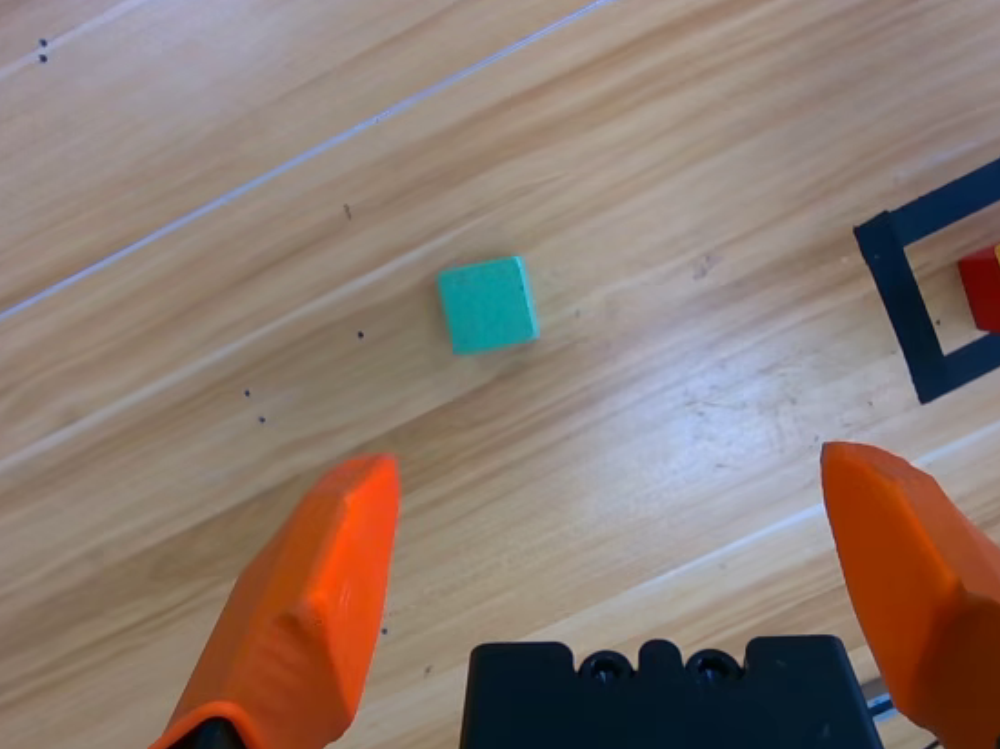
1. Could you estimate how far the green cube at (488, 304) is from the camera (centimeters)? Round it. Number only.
33
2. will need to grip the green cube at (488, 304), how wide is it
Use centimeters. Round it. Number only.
4
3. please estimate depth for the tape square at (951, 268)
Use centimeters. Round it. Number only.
37
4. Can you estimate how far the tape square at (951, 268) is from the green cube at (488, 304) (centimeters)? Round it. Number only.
24
